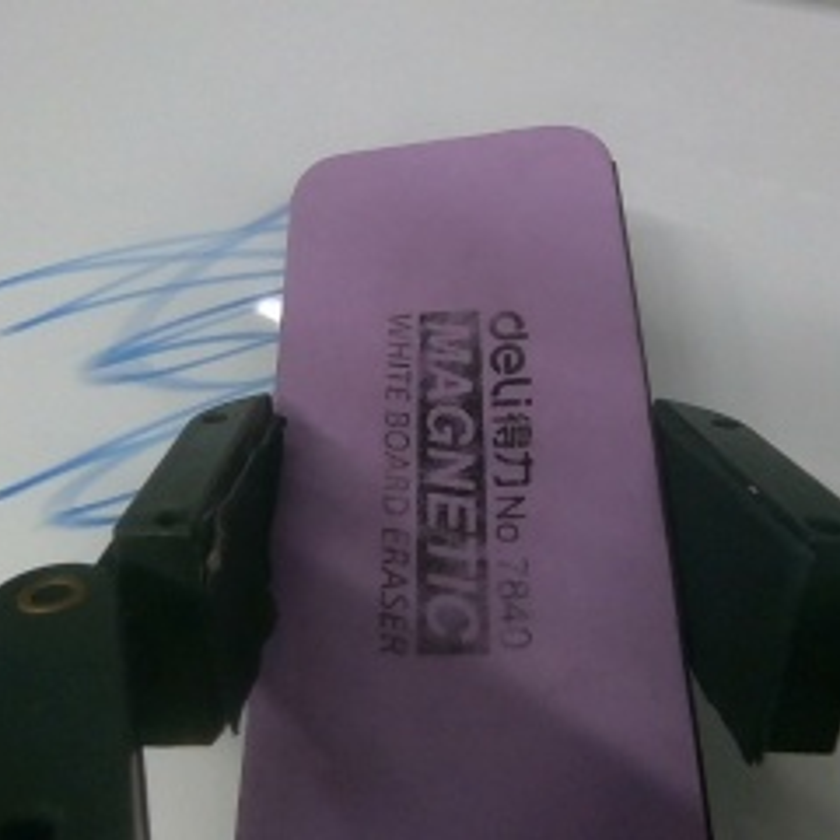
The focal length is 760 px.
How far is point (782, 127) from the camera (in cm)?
14.3
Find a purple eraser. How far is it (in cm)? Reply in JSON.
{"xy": [470, 715], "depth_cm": 7.5}
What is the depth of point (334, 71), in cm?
17.2
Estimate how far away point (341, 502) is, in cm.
8.5
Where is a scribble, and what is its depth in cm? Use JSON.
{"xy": [190, 285], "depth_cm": 15.4}
